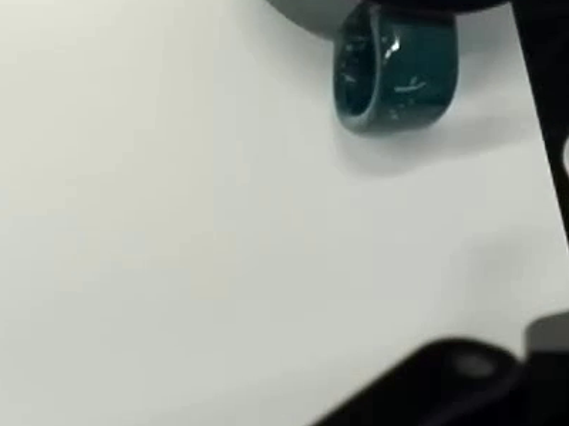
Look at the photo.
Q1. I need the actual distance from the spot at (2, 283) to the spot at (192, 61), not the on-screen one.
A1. around 9.5 cm

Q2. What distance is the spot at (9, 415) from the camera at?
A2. around 36.3 cm

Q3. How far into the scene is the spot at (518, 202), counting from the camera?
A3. around 39.0 cm

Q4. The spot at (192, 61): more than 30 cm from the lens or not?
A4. yes

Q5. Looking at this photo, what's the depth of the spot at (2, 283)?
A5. around 36.2 cm

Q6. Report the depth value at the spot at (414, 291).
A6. around 38.4 cm

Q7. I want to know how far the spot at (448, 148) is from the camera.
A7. around 38.6 cm

